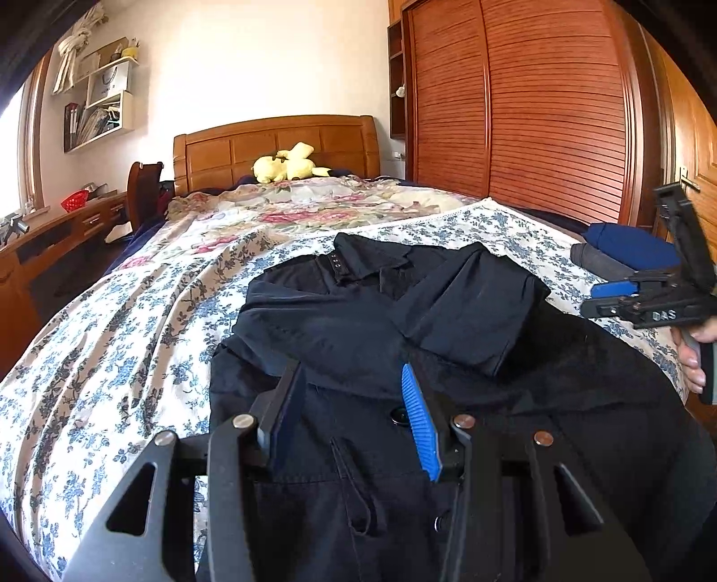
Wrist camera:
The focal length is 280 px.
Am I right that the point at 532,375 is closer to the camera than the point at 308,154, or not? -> yes
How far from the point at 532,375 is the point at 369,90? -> Looks like 2.22m.
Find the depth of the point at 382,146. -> Close to 1.93m.
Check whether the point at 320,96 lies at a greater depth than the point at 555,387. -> yes
